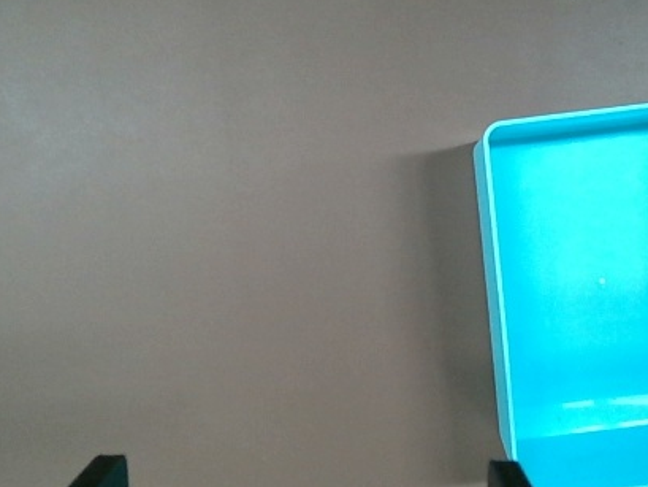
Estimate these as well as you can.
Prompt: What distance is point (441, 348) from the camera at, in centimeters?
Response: Approximately 60.4 cm.

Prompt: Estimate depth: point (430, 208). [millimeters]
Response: 588 mm.

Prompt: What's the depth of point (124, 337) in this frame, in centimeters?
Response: About 62.1 cm.

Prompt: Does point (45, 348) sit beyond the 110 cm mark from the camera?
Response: No.

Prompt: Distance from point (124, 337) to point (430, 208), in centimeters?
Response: About 32.9 cm, straight-line.

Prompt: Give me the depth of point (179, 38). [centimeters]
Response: Approximately 58.3 cm.

